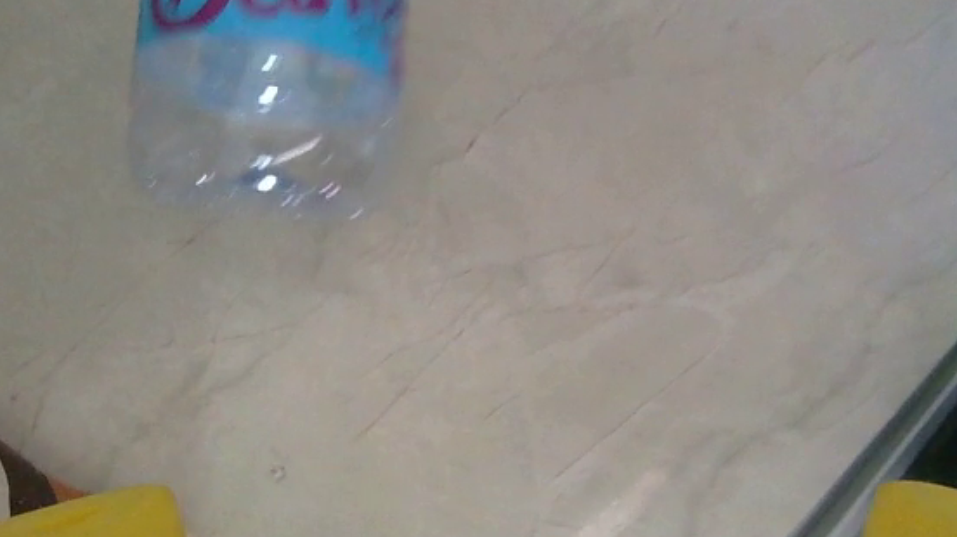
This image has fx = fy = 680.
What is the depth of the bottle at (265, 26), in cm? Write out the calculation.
True size ≈ 6.5 cm
Opposite edges: (139, 20), (401, 33)
Size in the image = √((401 − 139)² + (33 − 20)²) = 262 px
Distance from the camera = focal length × true size / size in the image = 680 × 6.5 / 262 = 16.9 cm
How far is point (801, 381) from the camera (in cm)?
34.5
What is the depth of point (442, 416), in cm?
27.6
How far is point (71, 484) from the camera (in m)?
0.225
